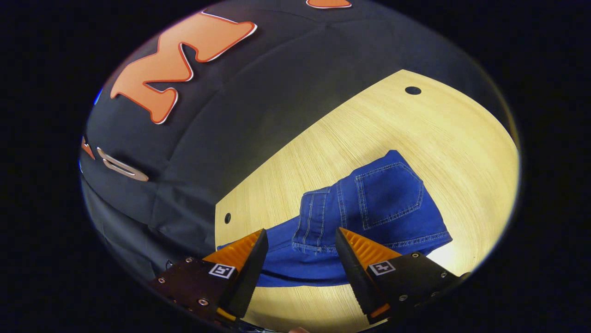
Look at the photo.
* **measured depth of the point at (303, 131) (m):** 0.486
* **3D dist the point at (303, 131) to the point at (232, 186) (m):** 0.390
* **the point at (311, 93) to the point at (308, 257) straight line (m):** 0.446
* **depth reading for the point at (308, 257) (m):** 0.245
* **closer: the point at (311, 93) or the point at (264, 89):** point at (264, 89)
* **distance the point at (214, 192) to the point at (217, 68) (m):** 0.547
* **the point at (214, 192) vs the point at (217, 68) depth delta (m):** 0.365
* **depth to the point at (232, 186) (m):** 0.589
